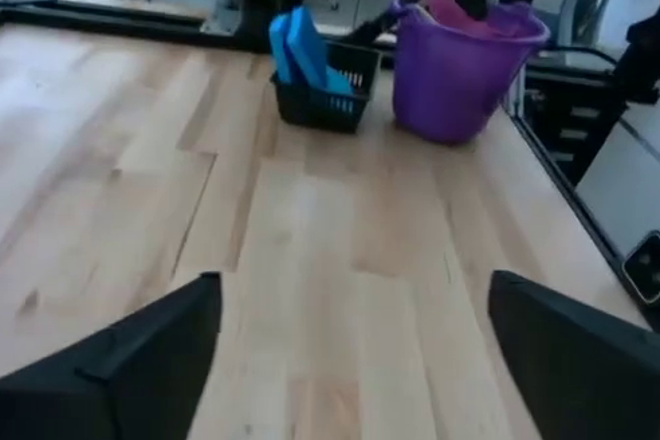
Carrying the small black basket at <319, 109> to the purple bucket at <456, 67> means a horizontal move to the right in the frame.
The vertical direction in the image that takes the gripper away from the purple bucket at <456, 67> is down.
